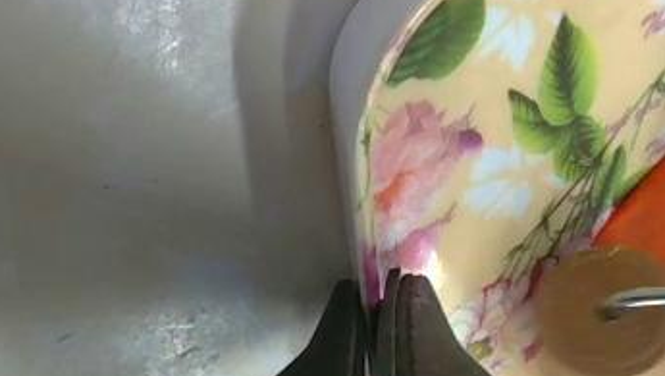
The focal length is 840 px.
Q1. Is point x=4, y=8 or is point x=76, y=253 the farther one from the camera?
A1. point x=76, y=253

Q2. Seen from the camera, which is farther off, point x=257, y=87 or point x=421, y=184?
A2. point x=421, y=184

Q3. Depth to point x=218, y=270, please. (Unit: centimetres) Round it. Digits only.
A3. 13

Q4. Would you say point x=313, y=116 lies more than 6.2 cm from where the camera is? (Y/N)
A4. Y

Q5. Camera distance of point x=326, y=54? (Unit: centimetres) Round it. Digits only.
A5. 12

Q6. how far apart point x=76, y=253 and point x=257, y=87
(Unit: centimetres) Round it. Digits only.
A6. 3

